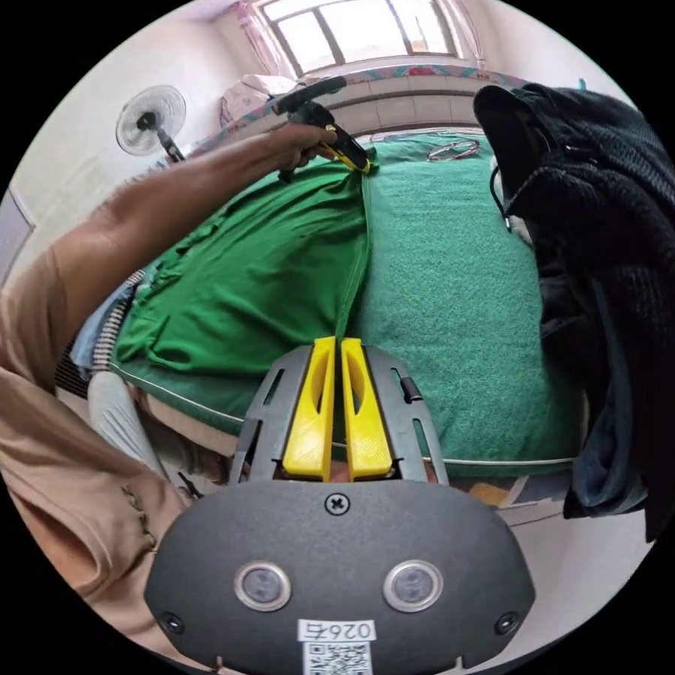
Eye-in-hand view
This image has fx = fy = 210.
**please estimate depth for point 319,440
Report lengths in centimeters. Just the number.**
6.6

**So how far away from us is point 268,447 in this picture? Report lengths in centimeters. Just the number.**
6.3

**farther from camera: point 251,190 or point 210,334?**
point 251,190

**Relative to the camera, is point 468,398 nearer than point 474,269? Answer yes or no.**
Yes

**the camera and point 482,276 less than 10 centimetres apart? Answer yes or no.**
No

